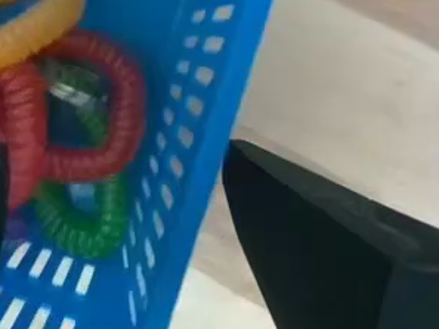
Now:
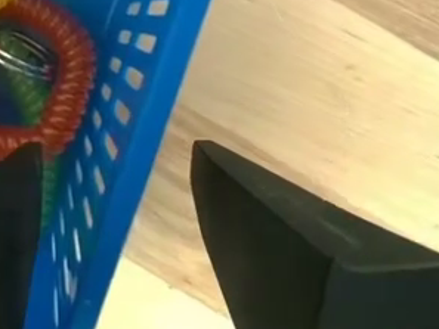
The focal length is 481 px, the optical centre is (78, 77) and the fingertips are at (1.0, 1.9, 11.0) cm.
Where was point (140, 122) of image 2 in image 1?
[203, 144]
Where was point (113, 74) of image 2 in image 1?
[173, 100]
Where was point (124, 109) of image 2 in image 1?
[188, 133]
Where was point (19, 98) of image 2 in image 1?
[84, 124]
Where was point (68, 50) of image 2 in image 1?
[125, 80]
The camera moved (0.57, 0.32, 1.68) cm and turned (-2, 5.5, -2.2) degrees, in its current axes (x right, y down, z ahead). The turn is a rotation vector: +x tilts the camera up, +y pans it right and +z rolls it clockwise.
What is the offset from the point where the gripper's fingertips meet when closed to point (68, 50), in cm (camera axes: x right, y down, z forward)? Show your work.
Same point in image 1: (125, 80)
Lens distortion: small
Without the rotation = (125, 80) rotated by (2, -5.5, 2.2) degrees = (79, 64)
Shift in y = 64 - 50 = 14 px
Pixels from centre = 64 - 77 = -13 px
Depth = (focal length * move down - pixels from centre * move ahead) / shift = (481 * 0.32 - (-13) * 1.68) / 14 = (153.92 - (-21.84)) / 14 = 175.76 / 14 = 12.6 cm
Right of the camera = (x - centre x) * depth / focal length = (68 - 78) * 12.6 / 481 = -0.3 cm
Down from the camera = (y - centre y) * depth / focal length = (50 - 77) * 12.6 / 481 = -0.7 cm
Offset = (right, down, depth) - fingertips = (-0.3, -0.7, 12.6) - (1.0, 1.9, 11.0) = (-1.3, -2.6, 1.6) cm
Between the fingers? no
